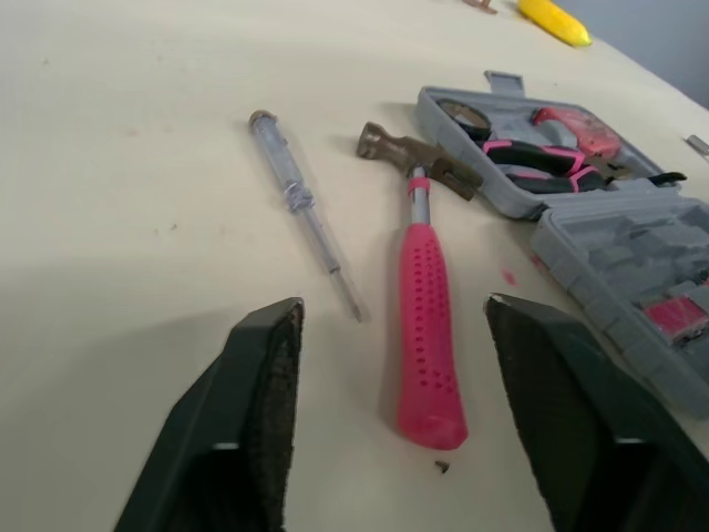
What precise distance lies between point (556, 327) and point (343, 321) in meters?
0.083

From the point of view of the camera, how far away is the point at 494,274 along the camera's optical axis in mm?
197

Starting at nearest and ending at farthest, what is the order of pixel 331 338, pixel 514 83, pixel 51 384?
pixel 51 384
pixel 331 338
pixel 514 83

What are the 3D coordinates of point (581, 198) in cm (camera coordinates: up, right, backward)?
(3.9, 12.5, -24.6)

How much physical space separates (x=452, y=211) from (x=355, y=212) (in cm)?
5.4

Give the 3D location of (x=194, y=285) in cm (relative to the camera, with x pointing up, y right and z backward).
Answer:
(-0.6, -5.3, -14.1)

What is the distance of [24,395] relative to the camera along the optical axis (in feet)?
0.337

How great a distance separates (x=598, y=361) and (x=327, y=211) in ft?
0.449

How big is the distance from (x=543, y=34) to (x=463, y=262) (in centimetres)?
61.8

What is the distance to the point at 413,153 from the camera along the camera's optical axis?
233mm

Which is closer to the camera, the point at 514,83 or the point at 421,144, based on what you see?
the point at 421,144

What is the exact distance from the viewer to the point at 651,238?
258 mm

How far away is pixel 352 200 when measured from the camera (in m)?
0.201

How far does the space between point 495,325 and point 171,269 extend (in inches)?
4.01

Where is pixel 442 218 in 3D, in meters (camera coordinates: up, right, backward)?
(0.023, 0.040, -0.211)

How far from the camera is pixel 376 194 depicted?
0.681 feet

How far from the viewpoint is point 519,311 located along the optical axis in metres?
0.090

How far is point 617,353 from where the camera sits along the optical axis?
19.0cm

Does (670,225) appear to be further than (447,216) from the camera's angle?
Yes

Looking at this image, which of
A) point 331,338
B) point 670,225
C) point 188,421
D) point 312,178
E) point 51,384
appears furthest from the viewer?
point 670,225

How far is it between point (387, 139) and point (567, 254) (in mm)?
107

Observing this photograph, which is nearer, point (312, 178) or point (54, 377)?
point (54, 377)

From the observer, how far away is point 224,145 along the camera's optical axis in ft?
0.648
